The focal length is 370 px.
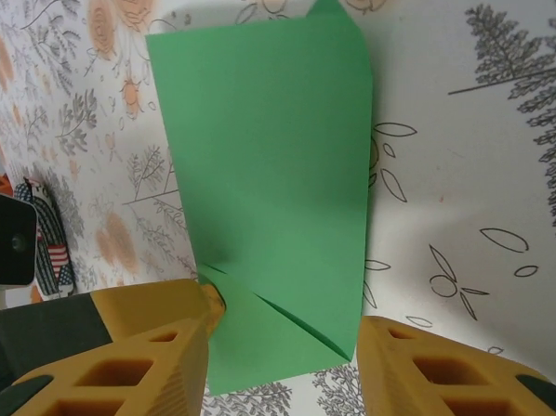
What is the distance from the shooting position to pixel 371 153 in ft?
0.322

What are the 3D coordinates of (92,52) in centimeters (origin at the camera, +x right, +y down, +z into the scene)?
(-10.2, -8.5, 19.9)

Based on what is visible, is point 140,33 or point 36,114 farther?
point 36,114

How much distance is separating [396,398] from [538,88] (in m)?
0.064

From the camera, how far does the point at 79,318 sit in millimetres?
124

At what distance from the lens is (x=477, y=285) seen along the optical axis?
8.9 cm

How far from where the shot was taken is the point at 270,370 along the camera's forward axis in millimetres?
163

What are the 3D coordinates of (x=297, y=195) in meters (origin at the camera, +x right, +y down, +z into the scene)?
(0.006, -0.004, 0.116)

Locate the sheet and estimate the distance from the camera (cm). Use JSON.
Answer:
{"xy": [271, 149], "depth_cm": 11.6}

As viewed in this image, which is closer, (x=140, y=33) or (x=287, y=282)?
(x=287, y=282)

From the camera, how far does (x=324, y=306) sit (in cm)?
12.7

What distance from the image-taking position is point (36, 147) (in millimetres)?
350

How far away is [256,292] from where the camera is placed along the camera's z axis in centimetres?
15.0

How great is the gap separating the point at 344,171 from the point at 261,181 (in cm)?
3.2

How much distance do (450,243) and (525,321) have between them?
0.077ft

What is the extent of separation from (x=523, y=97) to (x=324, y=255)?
6.9 centimetres

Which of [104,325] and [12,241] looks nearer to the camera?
[104,325]

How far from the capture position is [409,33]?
0.081m
